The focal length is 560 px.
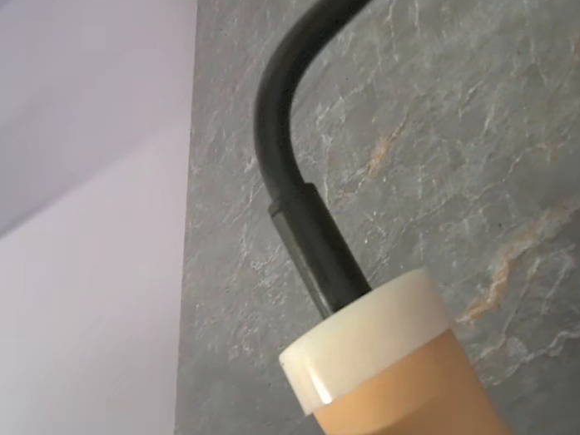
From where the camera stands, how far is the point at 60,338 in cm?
62.9

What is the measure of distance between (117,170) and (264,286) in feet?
1.095

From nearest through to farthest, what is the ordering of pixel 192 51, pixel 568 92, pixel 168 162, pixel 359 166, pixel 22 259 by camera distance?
pixel 568 92, pixel 359 166, pixel 22 259, pixel 168 162, pixel 192 51

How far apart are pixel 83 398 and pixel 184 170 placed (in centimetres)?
28.3

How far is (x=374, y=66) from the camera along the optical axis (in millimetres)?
324

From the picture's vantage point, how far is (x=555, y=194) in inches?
7.85

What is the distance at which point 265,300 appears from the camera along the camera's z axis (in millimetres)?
430

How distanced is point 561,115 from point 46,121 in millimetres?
609

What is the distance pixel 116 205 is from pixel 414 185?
0.487 m

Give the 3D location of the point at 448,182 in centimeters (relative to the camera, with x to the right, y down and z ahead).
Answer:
(7.3, -1.4, 25.2)

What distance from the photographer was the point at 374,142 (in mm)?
315

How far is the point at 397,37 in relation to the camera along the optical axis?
0.306m

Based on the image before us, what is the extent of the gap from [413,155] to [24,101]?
54.1cm

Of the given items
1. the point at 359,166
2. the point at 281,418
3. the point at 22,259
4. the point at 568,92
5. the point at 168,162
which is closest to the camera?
the point at 568,92

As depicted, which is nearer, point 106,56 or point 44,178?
point 44,178

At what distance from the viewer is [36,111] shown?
67.2cm

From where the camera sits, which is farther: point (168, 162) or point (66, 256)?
point (168, 162)

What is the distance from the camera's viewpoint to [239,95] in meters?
0.541

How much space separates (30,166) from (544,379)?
611 mm

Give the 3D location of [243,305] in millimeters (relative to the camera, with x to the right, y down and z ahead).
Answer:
(-38, 71, 471)

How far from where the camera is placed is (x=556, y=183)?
0.199 m

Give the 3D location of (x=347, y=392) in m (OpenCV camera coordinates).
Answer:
(0.012, 0.034, 0.114)

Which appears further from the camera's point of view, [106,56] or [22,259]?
[106,56]
